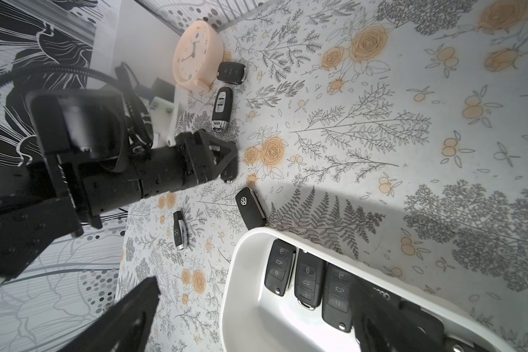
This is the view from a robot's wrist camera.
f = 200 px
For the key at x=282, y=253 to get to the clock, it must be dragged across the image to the left.
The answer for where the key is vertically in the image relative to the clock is down.
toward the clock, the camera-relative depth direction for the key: farther
